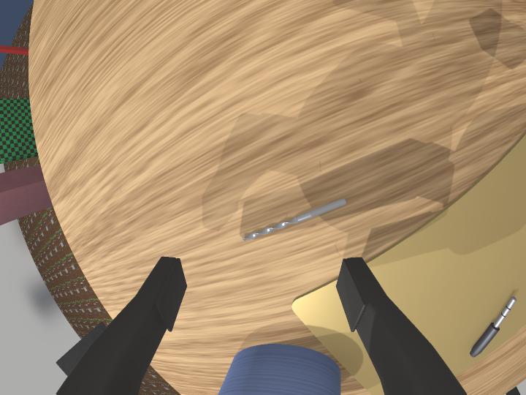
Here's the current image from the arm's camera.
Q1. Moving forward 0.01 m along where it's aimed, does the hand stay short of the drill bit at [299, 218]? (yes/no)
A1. Yes.

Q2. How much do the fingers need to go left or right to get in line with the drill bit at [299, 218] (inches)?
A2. Right 0.8 in.

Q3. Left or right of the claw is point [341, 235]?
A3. Right.

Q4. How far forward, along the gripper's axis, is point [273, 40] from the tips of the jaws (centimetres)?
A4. 4.2 cm.

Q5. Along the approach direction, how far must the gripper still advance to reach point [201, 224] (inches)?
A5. 1.4 in.

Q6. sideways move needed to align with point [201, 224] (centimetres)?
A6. Left 3.6 cm.

